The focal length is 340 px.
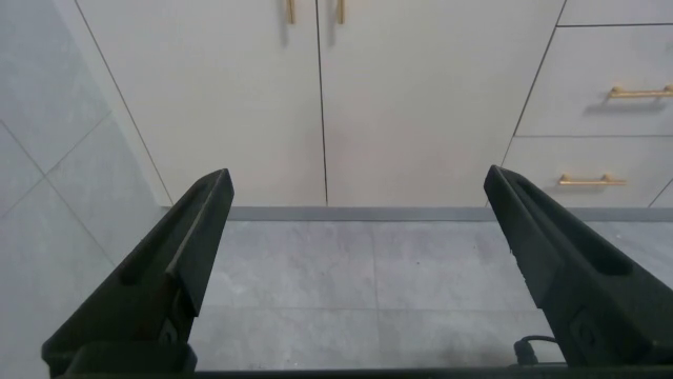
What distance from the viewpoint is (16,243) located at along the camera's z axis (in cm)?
51.1

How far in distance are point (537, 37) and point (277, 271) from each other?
780 mm

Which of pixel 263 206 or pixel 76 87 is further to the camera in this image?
pixel 263 206

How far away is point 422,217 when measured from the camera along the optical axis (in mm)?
1014

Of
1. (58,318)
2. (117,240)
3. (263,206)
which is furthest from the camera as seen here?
(263,206)

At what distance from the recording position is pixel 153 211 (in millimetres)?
886

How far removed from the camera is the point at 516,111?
710mm

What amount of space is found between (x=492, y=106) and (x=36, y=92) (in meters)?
0.824

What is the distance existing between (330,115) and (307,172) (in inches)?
6.91

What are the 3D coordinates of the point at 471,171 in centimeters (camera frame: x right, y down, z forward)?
(32.7, -5.5, 83.3)

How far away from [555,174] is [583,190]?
0.106m

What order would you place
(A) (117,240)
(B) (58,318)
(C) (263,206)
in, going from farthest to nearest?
(C) (263,206), (A) (117,240), (B) (58,318)

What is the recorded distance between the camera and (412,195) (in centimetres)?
89.9

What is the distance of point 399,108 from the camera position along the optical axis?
712mm

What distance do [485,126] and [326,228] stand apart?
51.0 centimetres

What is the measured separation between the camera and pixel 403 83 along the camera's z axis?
2.202ft

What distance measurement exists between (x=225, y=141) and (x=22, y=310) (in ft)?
1.515

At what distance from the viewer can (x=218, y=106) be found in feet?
2.352

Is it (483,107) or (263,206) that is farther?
(263,206)

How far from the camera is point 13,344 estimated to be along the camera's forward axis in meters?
0.509

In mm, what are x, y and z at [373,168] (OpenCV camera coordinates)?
(88, -60, 834)

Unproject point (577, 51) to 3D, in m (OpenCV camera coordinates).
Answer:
(0.440, -0.261, 0.619)

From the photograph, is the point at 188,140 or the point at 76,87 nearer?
the point at 76,87
